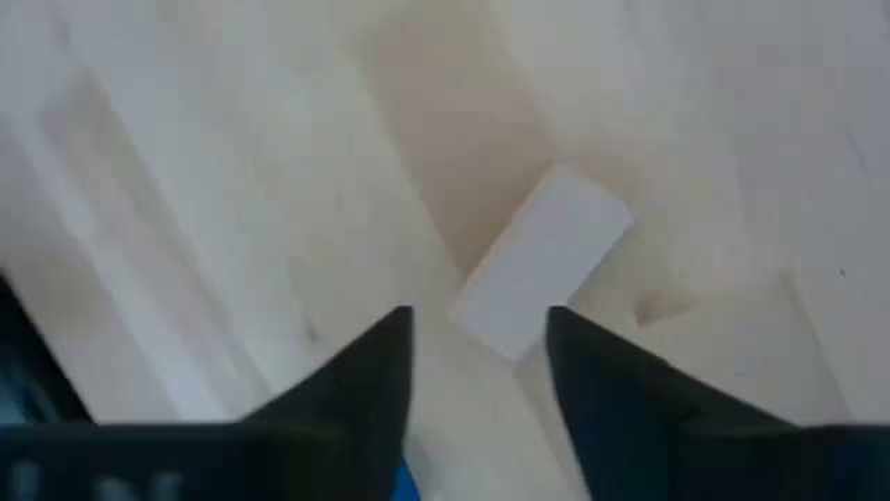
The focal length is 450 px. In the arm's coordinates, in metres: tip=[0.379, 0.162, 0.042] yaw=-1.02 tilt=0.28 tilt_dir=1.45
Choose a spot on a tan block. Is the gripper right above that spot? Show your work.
Tan block: pixel (541, 260)
Spot straight below the gripper: (505, 279)
Gap right in the image ~ 0.011 m
Gap up in the image ~ 0.007 m
Image right, in the arm's axes = (cos(yaw), sin(yaw)) = (cos(-1.02), sin(-1.02)) = (0.523, -0.852)
Image up, in the arm's axes = (-sin(yaw), cos(yaw)) = (0.852, 0.523)
Move = gap right * image right + gap up * image up = 0.011 * (0.523, -0.852) + 0.007 * (0.852, 0.523) = (0.012, -0.006) m
Goal = tip + move = (0.379, 0.162) + (0.012, -0.006) = (0.391, 0.156) m
Length of the move = sqrt(0.012**2 + (-0.006)**2) = 0.013 m
Lined up (within 0.02 m)? 0.013 < 0.02, so yes
